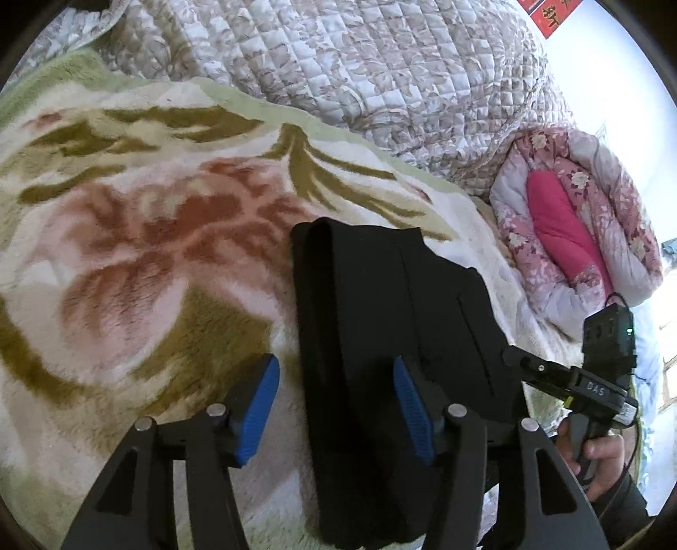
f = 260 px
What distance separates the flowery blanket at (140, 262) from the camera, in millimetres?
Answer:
120
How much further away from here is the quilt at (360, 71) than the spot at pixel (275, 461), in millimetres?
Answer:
205
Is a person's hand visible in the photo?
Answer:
Yes, a person's hand is visible at the right side of the photo.
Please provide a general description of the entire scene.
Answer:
A folded black garment lies on a plush, patterned blanket, with gripper jaws bearing blue pads in the foreground. Behind it are a shiny quilted cover and a bundle of pink and white bedding. At the right, a hand holds another black device.
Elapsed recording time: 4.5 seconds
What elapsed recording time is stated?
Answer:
4.5 seconds
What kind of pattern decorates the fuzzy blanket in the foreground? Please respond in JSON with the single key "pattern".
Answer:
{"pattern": "floral"}
